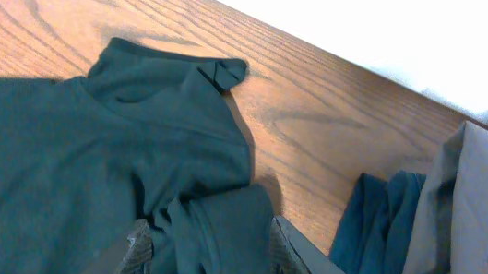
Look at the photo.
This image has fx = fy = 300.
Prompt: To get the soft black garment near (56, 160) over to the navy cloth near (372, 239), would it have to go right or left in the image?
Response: Right

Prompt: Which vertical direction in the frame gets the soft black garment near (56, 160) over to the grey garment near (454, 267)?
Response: Down

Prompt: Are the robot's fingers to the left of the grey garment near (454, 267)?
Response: Yes

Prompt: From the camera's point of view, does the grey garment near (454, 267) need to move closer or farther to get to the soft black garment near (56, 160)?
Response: Farther

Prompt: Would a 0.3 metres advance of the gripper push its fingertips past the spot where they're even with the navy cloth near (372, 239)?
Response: Yes

